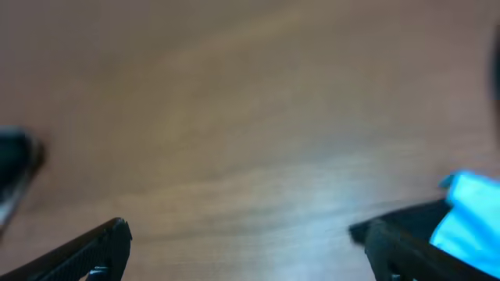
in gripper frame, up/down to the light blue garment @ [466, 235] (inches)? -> down: 5.1
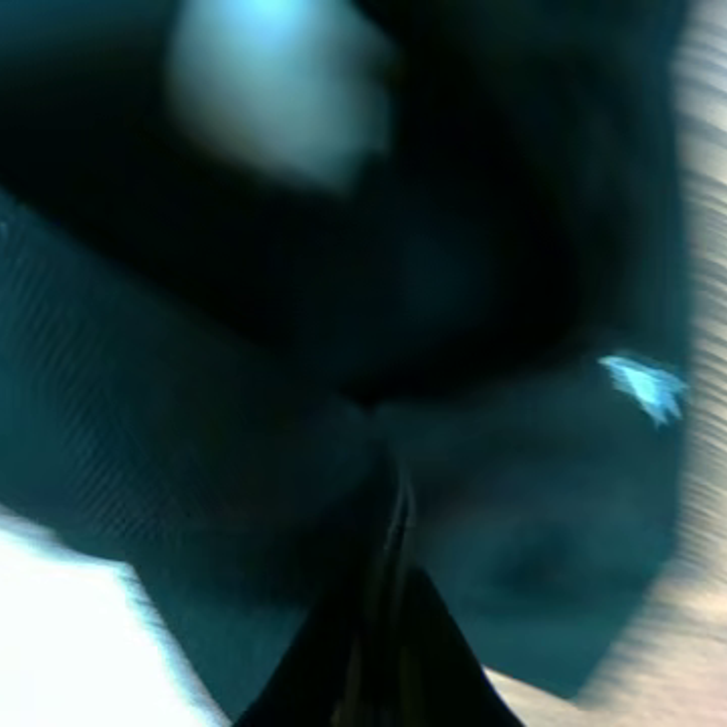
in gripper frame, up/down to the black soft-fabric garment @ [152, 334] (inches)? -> up: 0.2
